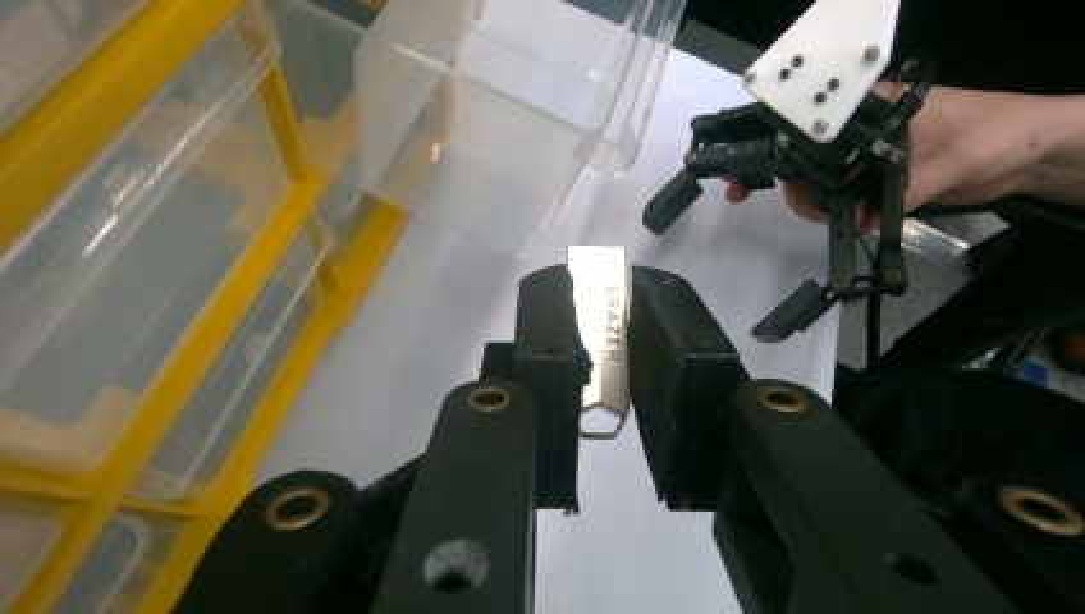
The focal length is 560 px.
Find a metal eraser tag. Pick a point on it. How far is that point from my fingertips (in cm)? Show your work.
Where the fingertips would meet: pixel (592, 317), depth ~ 11.2 cm
Metal eraser tag: pixel (597, 336), depth ~ 10.5 cm
Ahead = object depth - fingertip depth = 10.5 - 11.2 = -0.7 cm
Right of the fingertips ~ 0.0 cm
Down from the fingertips ~ 0.4 cm
Total distance = sqrt(ahead**2 + right**2 + down**2) = sqrt((-0.7)**2 + 0.0**2 + 0.4**2) = 0.8 cm
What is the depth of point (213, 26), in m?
0.126
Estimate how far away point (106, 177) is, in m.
0.124
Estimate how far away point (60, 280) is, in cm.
12.3
